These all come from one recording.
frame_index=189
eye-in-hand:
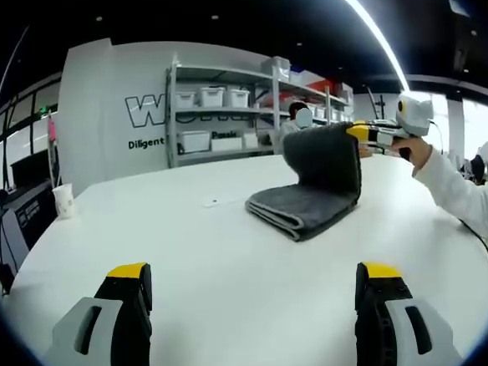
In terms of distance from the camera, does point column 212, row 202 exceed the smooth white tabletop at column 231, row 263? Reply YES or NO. YES
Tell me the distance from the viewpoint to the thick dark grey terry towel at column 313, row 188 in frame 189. Approx. 38 centimeters
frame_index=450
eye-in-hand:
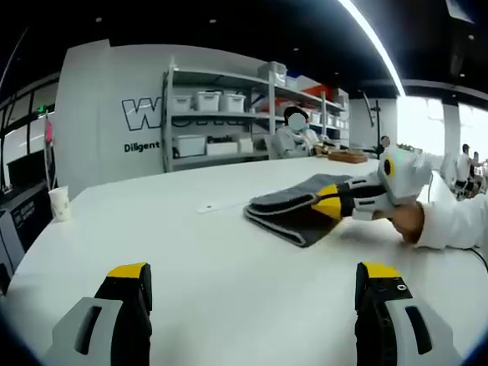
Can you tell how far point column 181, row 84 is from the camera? Approx. 223 centimeters
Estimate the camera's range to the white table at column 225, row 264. Approx. 21 centimeters
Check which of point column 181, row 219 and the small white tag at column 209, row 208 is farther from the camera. The small white tag at column 209, row 208
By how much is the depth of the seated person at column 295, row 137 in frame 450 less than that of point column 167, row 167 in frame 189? 66 centimeters
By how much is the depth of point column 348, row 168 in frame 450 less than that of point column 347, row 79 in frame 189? 289 centimeters
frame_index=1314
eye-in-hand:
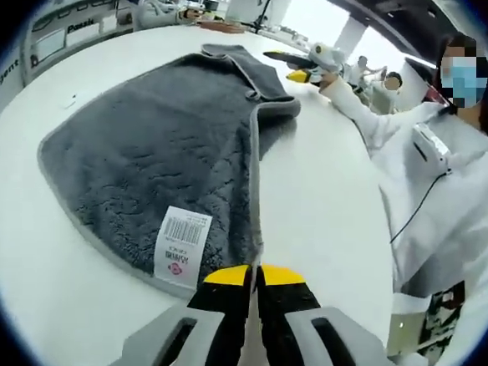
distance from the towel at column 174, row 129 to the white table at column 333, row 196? Approx. 20 centimeters
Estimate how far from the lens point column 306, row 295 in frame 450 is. Approx. 15 centimeters
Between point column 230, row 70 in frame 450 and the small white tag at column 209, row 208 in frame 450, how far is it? Approx. 304 centimeters
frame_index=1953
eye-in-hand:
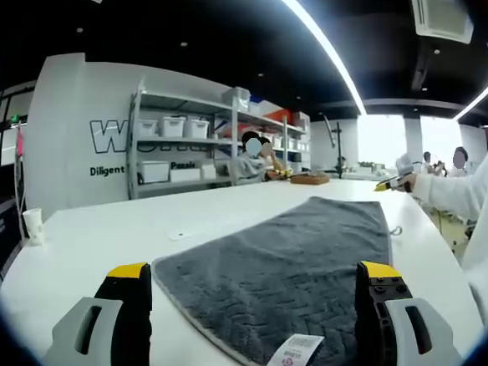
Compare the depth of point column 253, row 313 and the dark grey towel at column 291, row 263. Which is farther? The dark grey towel at column 291, row 263
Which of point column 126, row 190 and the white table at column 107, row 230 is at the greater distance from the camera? Point column 126, row 190
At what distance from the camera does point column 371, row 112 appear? Approx. 454 centimeters
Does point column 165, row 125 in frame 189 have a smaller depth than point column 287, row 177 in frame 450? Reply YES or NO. NO
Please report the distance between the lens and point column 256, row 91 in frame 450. Approx. 298 centimeters
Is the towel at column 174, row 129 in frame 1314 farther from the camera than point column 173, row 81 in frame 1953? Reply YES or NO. NO
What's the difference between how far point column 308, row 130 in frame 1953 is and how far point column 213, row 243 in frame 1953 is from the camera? Approx. 494 centimeters
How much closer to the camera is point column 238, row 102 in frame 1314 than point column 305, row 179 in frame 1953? 113 centimeters
